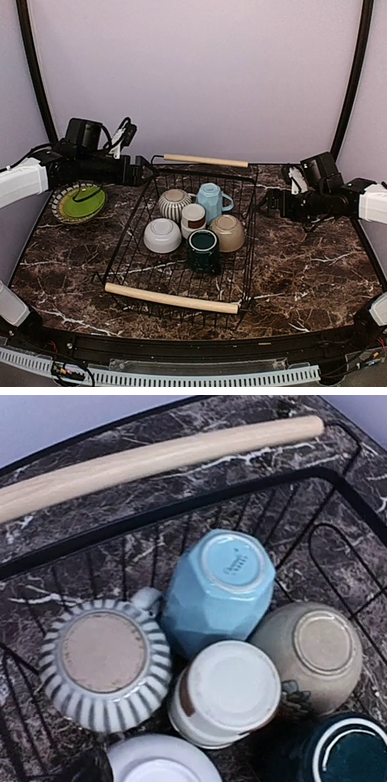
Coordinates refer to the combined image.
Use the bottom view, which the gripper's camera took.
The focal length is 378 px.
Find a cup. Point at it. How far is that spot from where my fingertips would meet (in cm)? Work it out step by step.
Where the fingertips would meet: at (260, 769), depth ≈ 9.2 cm
Cup: at (229, 693), depth ≈ 24.0 cm
Ahead = object depth - fingertip depth = 24.0 - 9.2 = 14.8 cm
Right of the fingertips ≈ -1.7 cm
Down from the fingertips ≈ 2.8 cm
Total distance = sqrt(ahead^2 + right^2 + down^2) = sqrt(14.8^2 + (-1.7)^2 + 2.8^2) = 15.2 cm
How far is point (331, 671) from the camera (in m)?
0.293
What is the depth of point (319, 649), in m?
0.303
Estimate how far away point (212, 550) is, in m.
0.262
